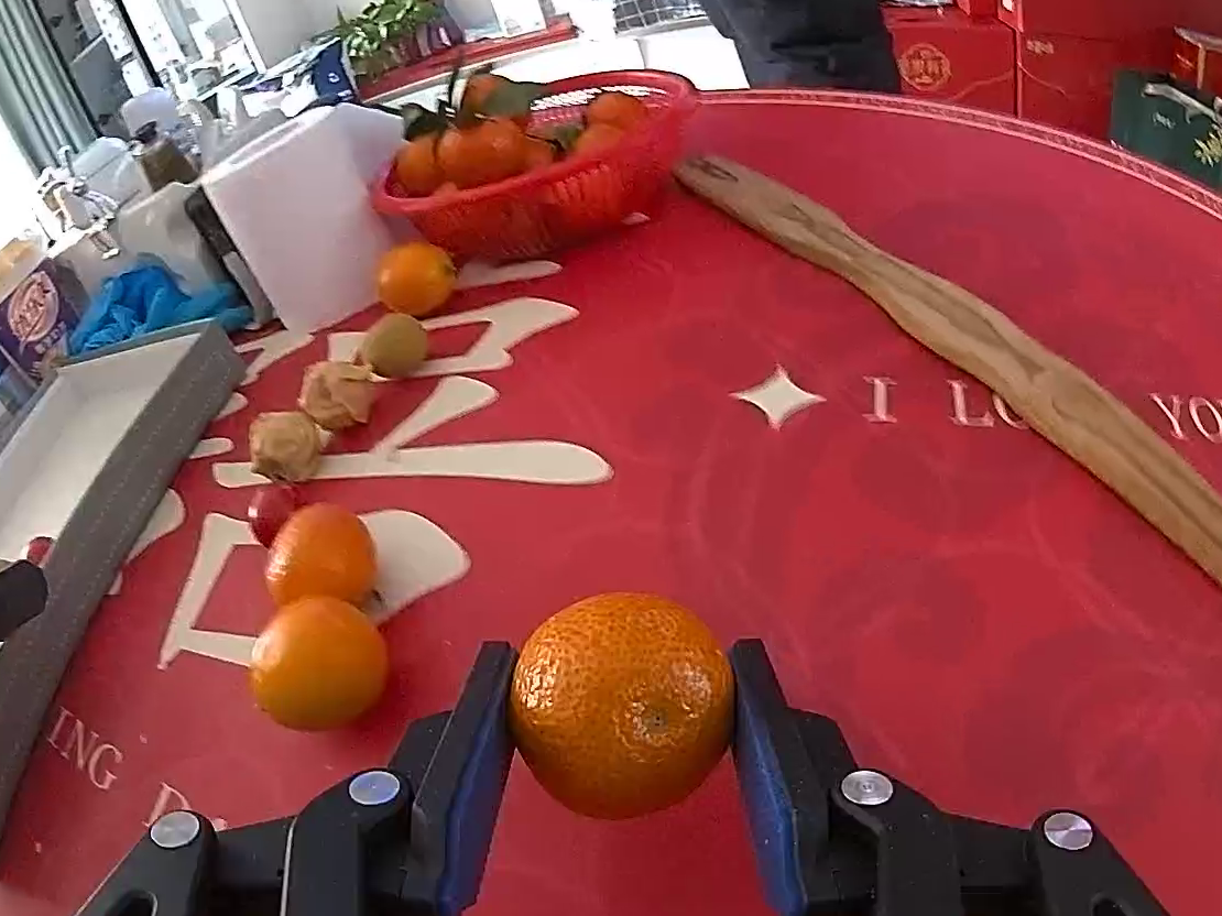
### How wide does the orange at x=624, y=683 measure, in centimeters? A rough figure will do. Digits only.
3

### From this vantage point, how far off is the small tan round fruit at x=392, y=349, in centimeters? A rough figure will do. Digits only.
25

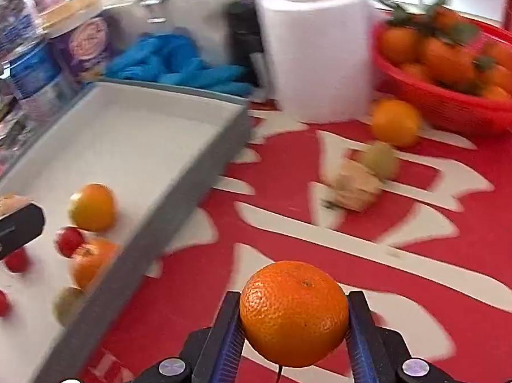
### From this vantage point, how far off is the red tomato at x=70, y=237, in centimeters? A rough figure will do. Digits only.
20

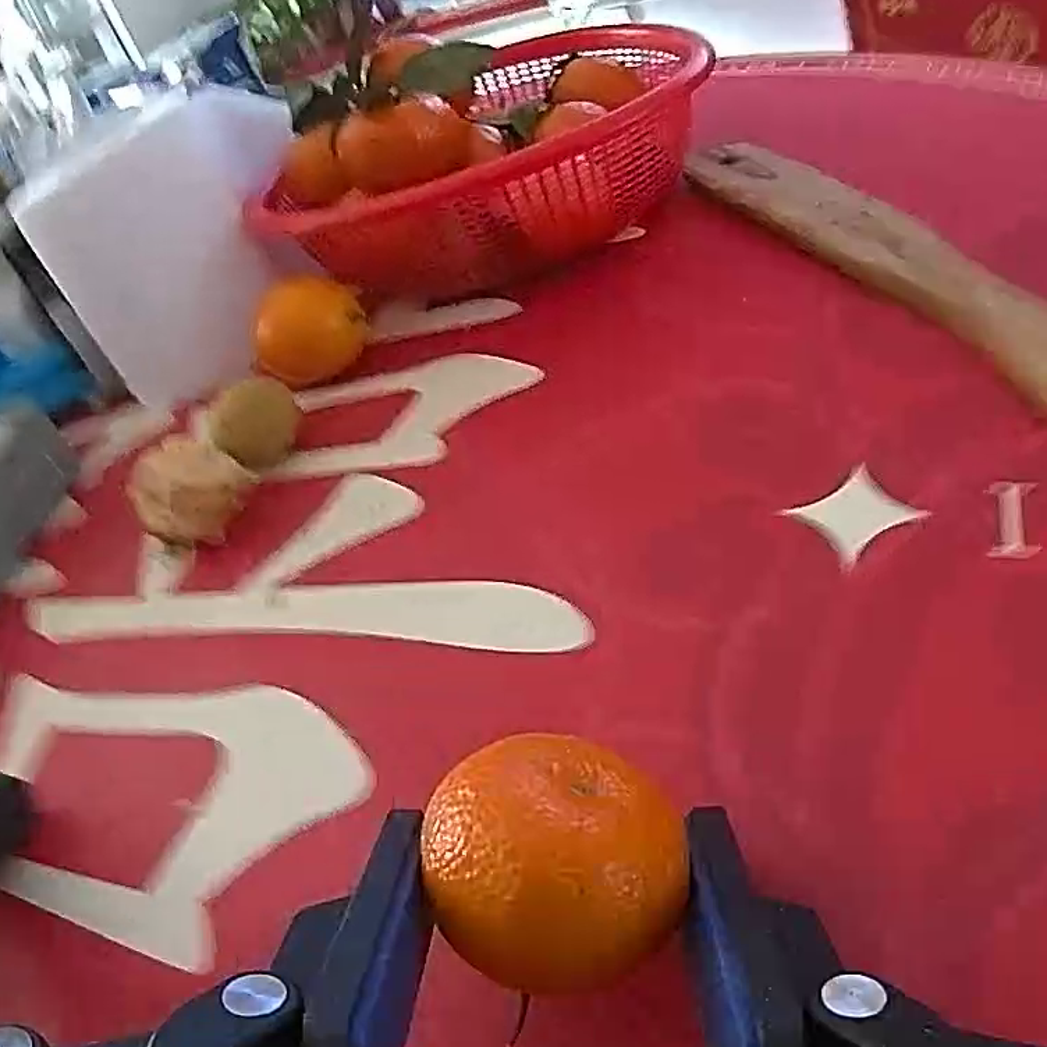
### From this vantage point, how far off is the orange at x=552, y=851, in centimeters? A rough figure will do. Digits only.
10

